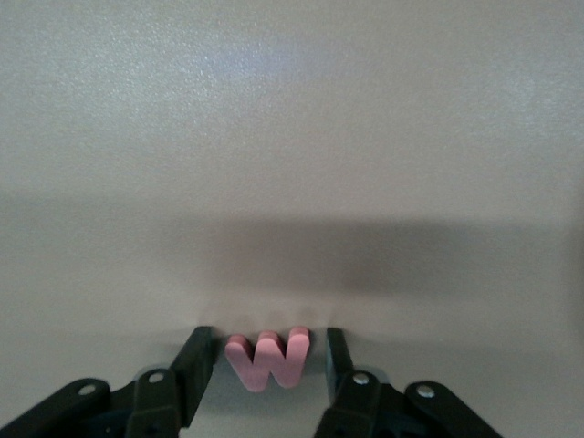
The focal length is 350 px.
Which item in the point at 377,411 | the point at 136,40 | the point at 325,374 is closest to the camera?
the point at 377,411

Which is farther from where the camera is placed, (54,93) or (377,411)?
(54,93)

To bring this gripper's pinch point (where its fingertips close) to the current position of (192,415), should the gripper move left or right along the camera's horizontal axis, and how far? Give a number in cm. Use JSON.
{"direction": "left", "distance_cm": 2.6}

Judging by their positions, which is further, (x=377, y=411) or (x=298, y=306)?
(x=298, y=306)

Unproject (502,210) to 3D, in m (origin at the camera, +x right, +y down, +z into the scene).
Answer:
(0.086, -0.004, 0.146)

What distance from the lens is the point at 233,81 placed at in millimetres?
138

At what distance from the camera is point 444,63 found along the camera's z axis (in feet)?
0.449

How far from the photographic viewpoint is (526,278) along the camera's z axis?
150 millimetres

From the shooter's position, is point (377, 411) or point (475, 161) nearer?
point (377, 411)

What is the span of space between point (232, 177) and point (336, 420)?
94 mm

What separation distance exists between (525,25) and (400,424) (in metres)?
0.150

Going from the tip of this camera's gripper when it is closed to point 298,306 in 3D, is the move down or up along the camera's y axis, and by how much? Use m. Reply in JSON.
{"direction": "up", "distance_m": 0.023}

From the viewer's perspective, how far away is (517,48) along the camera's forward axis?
0.136m

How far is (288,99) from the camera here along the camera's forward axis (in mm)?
139

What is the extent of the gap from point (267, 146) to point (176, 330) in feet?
0.291

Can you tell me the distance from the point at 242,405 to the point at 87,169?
0.402 feet

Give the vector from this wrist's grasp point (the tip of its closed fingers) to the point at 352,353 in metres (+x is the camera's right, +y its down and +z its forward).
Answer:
(0.037, -0.001, -0.008)

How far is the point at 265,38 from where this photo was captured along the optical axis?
0.444 feet

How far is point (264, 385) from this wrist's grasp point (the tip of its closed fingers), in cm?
1.8

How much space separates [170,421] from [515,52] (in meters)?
0.172

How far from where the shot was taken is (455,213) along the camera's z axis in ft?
0.479

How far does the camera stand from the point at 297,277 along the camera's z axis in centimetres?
15.0

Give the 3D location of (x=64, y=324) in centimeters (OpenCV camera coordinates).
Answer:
(-10.1, 4.5, 15.3)

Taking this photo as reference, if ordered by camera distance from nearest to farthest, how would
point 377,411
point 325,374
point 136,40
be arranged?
point 377,411, point 136,40, point 325,374

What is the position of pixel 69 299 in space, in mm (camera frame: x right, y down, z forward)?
(-97, 34, 151)

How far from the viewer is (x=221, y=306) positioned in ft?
0.498

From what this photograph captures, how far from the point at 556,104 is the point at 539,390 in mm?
125
